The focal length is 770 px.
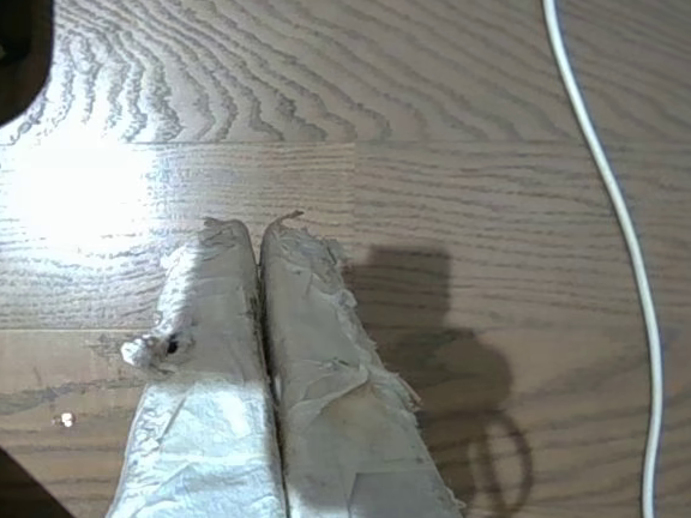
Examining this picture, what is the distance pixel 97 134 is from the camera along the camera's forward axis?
52.6cm

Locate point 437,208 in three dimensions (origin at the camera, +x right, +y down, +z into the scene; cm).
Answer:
(6.1, -3.5, 56.9)

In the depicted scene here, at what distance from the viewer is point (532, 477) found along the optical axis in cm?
59.9

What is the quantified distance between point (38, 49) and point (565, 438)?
1.540 feet

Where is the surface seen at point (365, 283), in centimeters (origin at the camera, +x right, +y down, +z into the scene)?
(1.2, 1.8, 56.6)

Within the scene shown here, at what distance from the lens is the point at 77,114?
0.523 metres

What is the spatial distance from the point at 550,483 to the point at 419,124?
28.0 centimetres

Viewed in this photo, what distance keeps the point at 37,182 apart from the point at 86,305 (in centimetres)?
9.4

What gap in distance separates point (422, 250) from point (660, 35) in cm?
21.6

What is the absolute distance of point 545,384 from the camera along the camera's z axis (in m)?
0.593

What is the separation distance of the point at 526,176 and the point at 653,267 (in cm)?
11.2

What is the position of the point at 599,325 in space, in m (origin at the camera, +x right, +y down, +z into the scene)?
(0.176, 0.049, 0.595)

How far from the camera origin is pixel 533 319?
1.925 feet

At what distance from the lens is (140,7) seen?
1.726 ft

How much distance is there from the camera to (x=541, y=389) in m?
0.593

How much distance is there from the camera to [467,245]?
0.574 m

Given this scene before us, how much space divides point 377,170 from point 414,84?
64mm

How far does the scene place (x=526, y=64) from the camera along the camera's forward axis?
22.53 inches
